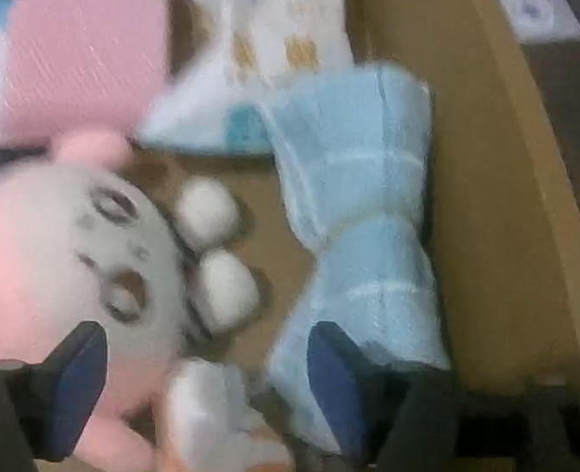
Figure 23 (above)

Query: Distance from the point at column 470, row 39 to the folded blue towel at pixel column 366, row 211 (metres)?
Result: 0.059
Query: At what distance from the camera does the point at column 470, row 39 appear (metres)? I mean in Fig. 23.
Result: 0.166
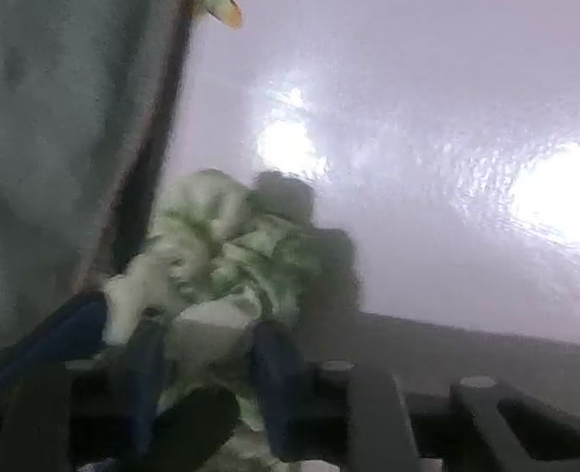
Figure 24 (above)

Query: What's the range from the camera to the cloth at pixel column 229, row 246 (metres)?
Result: 0.149
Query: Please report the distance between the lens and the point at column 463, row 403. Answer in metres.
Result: 0.087
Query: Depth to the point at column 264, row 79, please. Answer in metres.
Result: 0.192
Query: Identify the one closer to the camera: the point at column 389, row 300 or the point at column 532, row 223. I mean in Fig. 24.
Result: point at column 532, row 223
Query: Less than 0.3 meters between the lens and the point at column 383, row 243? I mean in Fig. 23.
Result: yep
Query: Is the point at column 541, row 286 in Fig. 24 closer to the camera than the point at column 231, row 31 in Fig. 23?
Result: yep
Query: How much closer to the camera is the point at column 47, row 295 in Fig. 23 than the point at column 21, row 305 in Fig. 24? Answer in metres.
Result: 0.054
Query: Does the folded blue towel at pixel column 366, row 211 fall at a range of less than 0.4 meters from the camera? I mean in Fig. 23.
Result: yep
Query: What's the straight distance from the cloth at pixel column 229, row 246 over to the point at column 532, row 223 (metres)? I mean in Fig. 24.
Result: 0.071
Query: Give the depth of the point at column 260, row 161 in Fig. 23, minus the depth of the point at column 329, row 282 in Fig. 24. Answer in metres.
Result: 0.070
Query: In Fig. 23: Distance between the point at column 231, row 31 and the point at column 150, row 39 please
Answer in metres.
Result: 0.039
